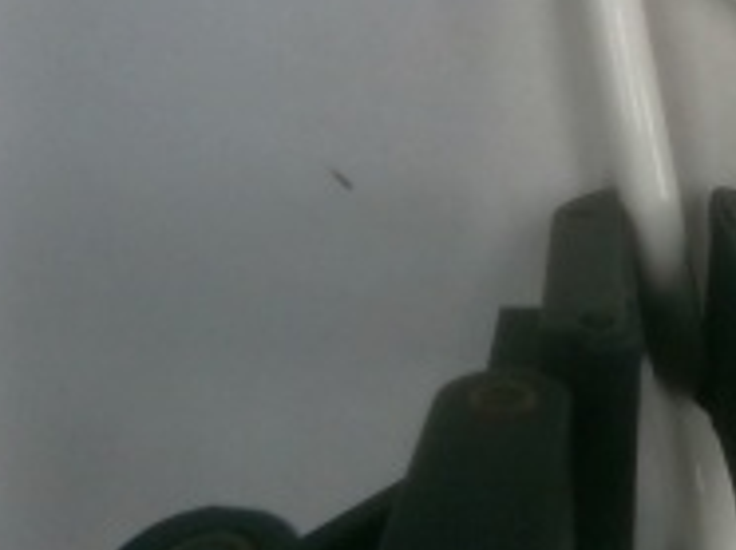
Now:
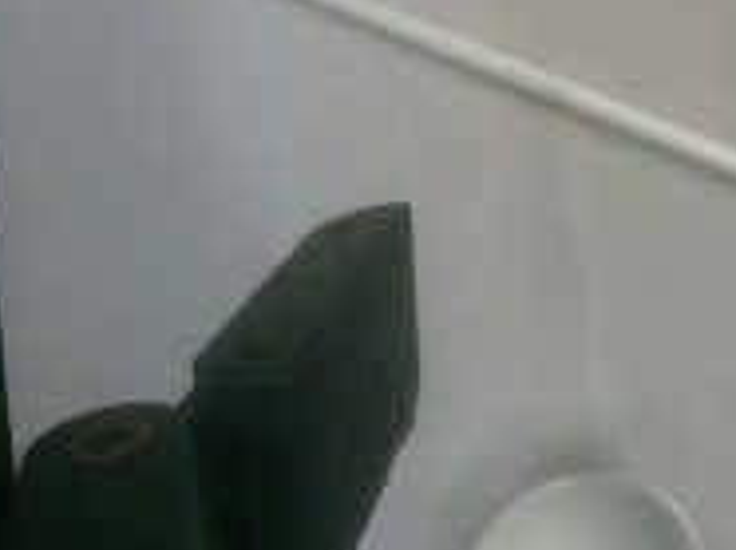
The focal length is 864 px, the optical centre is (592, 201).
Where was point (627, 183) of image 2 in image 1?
out of view
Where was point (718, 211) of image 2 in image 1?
out of view
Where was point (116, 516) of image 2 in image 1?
on the gripper
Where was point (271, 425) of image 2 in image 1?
on the gripper
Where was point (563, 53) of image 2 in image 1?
out of view
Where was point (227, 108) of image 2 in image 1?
out of view
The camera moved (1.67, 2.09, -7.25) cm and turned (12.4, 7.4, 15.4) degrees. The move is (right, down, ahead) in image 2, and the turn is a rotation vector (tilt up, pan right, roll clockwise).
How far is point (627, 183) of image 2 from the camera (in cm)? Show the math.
Match in image 1: out of view, so can't triangulate
Depth ~ 18.7 cm
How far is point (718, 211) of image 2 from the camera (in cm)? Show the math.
Match in image 1: out of view, so can't triangulate
Depth ~ 19.1 cm
